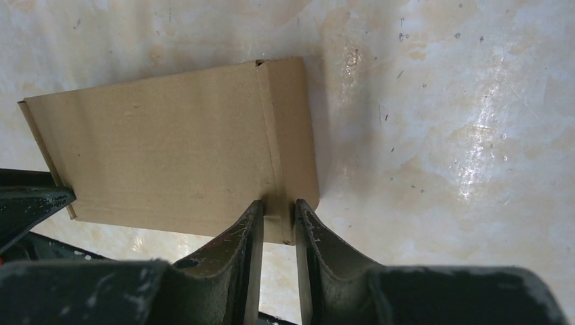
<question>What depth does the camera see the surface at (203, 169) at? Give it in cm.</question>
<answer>15.4 cm</answer>
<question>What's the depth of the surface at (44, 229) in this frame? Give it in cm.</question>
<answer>34.5 cm</answer>
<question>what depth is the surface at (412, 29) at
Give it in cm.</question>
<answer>14.2 cm</answer>
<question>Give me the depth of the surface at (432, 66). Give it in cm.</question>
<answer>14.4 cm</answer>
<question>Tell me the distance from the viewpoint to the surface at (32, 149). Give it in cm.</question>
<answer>29.5 cm</answer>
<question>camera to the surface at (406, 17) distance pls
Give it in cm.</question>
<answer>14.1 cm</answer>
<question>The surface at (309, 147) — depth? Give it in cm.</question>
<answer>17.4 cm</answer>
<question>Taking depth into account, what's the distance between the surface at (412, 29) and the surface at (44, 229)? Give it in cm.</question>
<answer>43.1 cm</answer>
